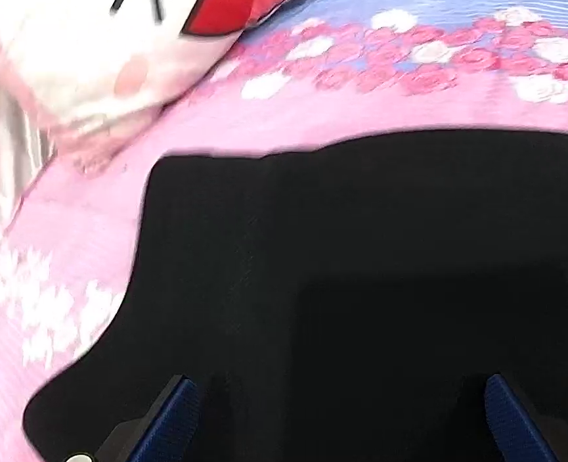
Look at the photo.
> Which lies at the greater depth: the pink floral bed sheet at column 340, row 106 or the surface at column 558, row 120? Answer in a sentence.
Seen from the camera, of the pink floral bed sheet at column 340, row 106 and the surface at column 558, row 120 the further one is the pink floral bed sheet at column 340, row 106.
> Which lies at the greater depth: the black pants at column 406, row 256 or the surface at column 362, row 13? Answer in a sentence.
Seen from the camera, of the black pants at column 406, row 256 and the surface at column 362, row 13 the further one is the surface at column 362, row 13.
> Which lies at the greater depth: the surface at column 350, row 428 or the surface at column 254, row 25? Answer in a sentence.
Seen from the camera, of the surface at column 350, row 428 and the surface at column 254, row 25 the further one is the surface at column 254, row 25.
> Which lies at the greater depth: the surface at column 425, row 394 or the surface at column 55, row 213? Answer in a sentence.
Seen from the camera, of the surface at column 425, row 394 and the surface at column 55, row 213 the further one is the surface at column 55, row 213.
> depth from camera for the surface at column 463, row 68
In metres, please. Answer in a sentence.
The distance between the camera and the surface at column 463, row 68 comes out to 0.227m.
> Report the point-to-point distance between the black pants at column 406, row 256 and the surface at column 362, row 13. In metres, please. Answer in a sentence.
The estimated distance from the surface at column 362, row 13 to the black pants at column 406, row 256 is 0.293m.
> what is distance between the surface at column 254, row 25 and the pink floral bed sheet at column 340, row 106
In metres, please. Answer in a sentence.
The distance from the surface at column 254, row 25 to the pink floral bed sheet at column 340, row 106 is 0.196m.
